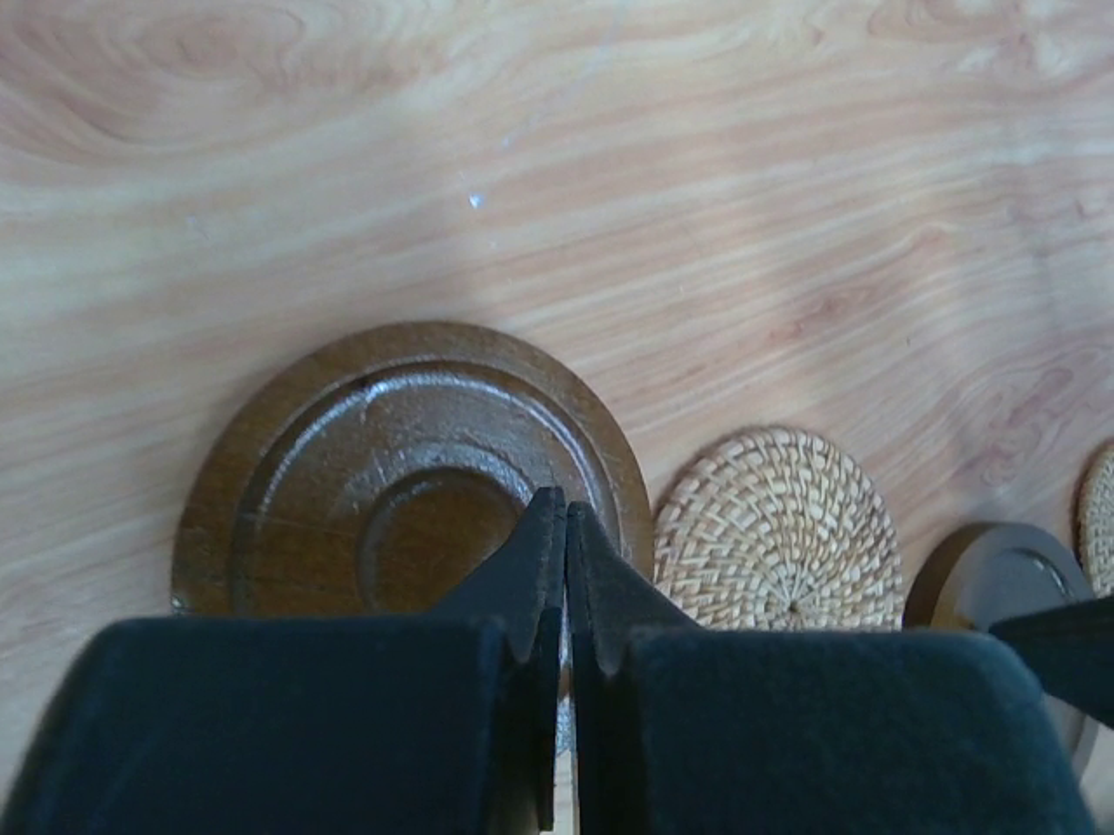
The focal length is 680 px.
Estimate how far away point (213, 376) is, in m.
0.142
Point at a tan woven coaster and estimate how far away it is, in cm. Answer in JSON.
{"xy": [775, 538], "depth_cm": 20.3}
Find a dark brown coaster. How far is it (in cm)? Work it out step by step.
Location: (389, 460)
Edges: (198, 477), (631, 457)
Span in pixels = √((631 - 198)² + (477 - 457)²) = 433 px
Real span ≈ 9.8 cm
Distance = focal length × real span / span in pixels = 680 × 9.8 / 433 = 15.4 cm
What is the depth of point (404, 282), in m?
0.162
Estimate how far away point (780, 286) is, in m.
0.218
